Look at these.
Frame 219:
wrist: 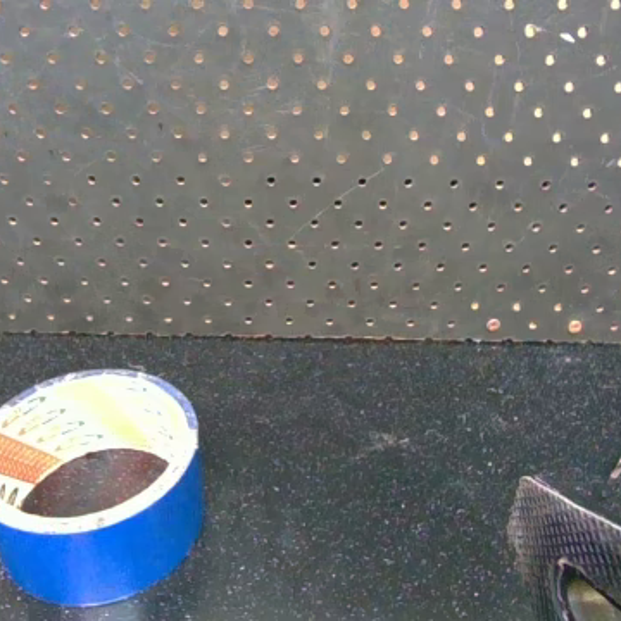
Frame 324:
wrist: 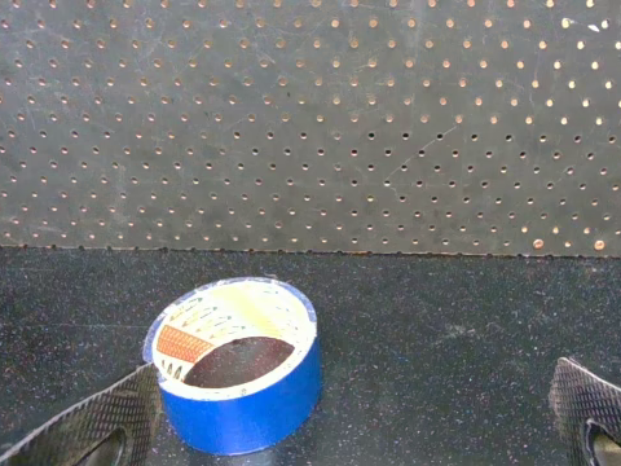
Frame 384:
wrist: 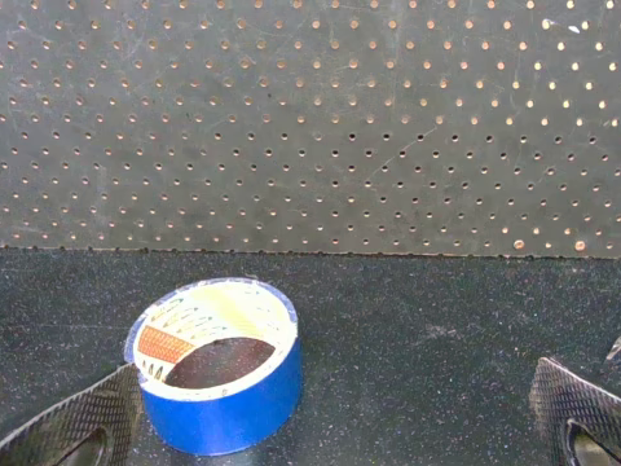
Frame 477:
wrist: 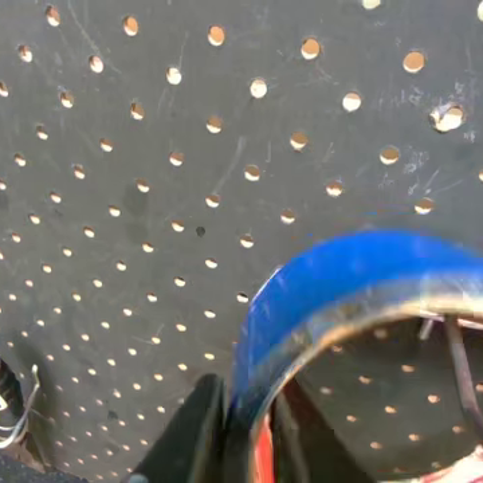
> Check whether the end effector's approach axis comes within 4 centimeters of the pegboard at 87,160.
nope
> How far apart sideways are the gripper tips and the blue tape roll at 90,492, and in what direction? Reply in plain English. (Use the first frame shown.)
My estimate is 7.9 centimeters left.
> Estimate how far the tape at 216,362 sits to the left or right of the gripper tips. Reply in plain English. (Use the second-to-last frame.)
About 8.0 centimeters left, I think.
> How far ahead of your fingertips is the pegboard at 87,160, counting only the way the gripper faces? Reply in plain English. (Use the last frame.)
Approximately 9.1 centimeters.
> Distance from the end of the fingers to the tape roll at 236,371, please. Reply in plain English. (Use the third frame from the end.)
Distance is 19.3 centimeters.
